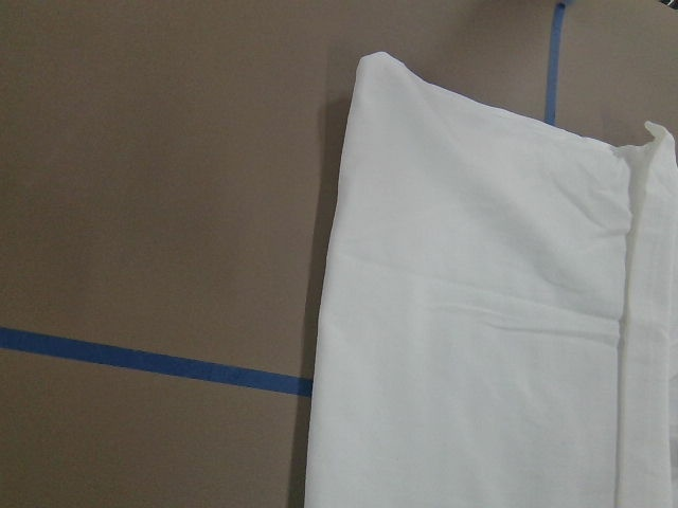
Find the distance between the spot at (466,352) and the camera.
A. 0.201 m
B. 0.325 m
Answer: B
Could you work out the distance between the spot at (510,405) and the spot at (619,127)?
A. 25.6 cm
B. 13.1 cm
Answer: A
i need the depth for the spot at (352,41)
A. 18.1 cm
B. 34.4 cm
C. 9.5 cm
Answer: B
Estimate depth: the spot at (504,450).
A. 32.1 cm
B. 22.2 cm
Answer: A
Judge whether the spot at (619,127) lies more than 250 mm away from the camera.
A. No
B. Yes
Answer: B
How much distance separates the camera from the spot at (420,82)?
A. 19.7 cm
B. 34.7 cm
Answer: B
